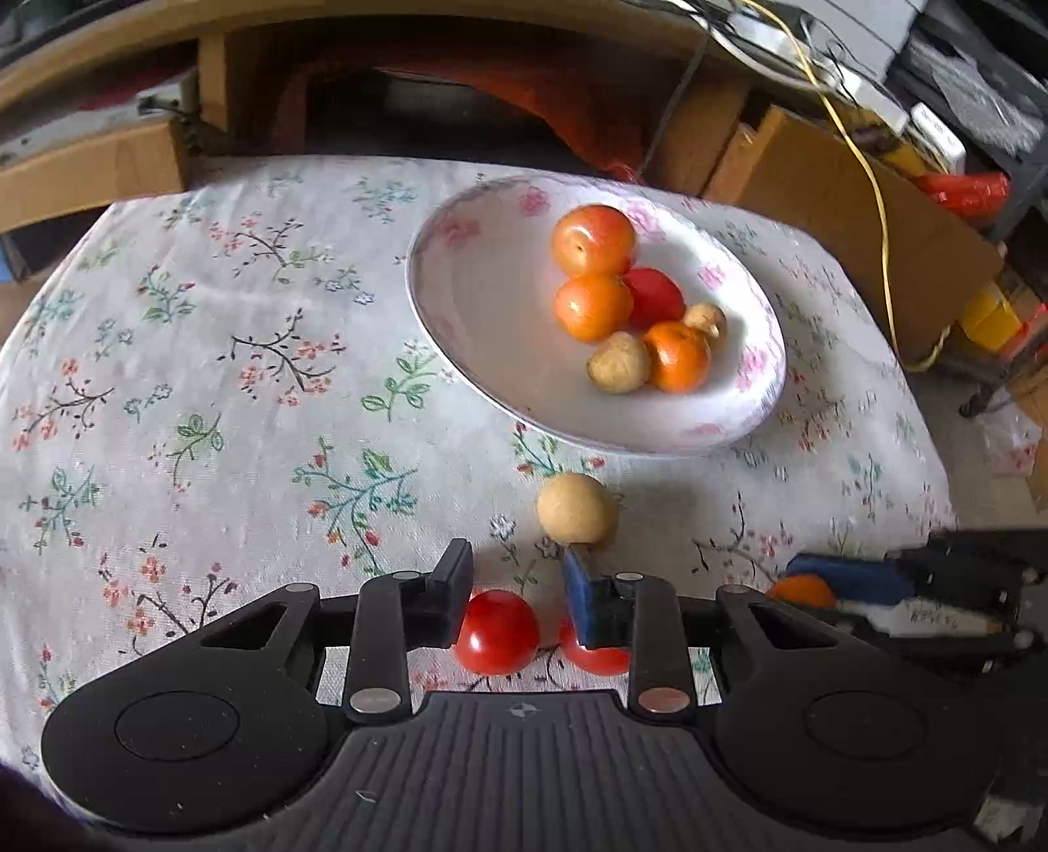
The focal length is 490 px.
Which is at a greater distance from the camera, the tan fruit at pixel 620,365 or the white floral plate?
white floral plate
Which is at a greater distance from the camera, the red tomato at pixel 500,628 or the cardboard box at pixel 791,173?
cardboard box
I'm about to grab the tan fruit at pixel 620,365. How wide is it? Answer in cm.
2.5
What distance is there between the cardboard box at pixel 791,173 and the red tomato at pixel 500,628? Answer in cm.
38.6
